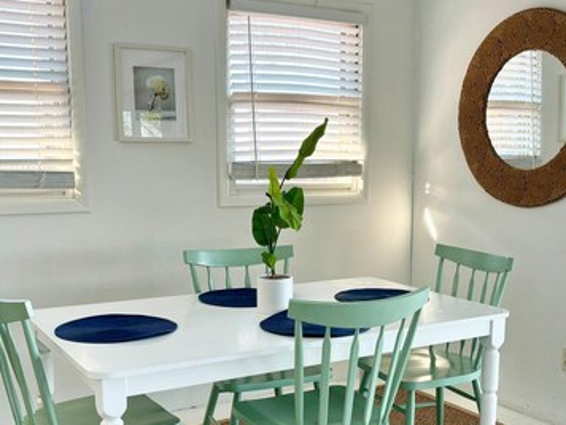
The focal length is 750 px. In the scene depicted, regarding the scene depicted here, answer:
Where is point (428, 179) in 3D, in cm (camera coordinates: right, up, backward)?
(81, 18, -417)

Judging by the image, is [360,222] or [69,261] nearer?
[69,261]

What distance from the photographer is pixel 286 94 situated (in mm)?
3859

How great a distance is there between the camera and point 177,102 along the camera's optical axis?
140 inches

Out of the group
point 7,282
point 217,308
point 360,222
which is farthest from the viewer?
point 360,222

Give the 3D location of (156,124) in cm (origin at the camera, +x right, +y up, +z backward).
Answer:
(-57, 39, -350)

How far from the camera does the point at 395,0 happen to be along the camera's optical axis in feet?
13.7

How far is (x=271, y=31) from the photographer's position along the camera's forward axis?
3.81 metres

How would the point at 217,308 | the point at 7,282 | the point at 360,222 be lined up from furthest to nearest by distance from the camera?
the point at 360,222 → the point at 7,282 → the point at 217,308

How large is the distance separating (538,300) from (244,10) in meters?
1.97

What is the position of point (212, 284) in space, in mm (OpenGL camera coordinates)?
(-336, -344, -3599)

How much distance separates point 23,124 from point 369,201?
182 cm

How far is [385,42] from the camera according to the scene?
4142 millimetres

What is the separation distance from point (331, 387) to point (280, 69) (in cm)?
182

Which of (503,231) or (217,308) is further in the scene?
(503,231)

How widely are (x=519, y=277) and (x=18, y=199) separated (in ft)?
7.66

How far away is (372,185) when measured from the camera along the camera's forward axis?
4149 mm

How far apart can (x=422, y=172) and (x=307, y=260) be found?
844 millimetres

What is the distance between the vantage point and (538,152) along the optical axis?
11.5ft

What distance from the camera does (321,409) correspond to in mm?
2116

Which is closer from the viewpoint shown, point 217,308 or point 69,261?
point 217,308

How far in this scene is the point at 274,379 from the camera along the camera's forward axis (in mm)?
2847

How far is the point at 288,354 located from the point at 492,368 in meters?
0.79
